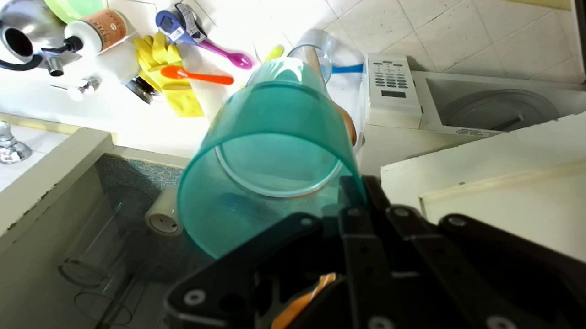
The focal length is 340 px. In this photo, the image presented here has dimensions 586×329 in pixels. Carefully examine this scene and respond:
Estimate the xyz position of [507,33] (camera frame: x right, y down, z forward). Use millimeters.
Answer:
(409, -256, 647)

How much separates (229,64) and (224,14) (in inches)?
4.15

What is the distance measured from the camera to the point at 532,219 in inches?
12.80

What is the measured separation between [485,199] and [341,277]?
0.324 meters

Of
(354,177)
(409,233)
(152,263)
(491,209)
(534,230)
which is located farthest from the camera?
(152,263)

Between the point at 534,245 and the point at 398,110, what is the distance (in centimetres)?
41.2

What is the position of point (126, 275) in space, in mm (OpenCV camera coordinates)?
(-310, 202, 618)

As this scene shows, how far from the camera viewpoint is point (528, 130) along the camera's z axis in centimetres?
40.0

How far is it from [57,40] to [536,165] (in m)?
1.017

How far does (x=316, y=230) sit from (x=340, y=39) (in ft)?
2.134

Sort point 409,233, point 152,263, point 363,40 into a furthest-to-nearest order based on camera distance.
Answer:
point 363,40
point 152,263
point 409,233

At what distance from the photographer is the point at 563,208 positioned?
1.054ft

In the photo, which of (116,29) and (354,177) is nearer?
(354,177)

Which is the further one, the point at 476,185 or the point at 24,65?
the point at 24,65

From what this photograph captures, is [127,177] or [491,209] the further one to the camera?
[127,177]

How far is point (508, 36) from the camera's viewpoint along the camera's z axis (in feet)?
2.134

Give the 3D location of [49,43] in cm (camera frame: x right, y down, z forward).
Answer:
(-60.2, -30.2, 82.6)

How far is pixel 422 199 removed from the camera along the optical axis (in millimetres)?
393

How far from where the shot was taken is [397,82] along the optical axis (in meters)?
0.577

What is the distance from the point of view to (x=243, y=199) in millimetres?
203

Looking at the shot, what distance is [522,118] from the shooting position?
0.698m

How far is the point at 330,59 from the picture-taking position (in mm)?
691

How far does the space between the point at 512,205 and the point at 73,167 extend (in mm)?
513
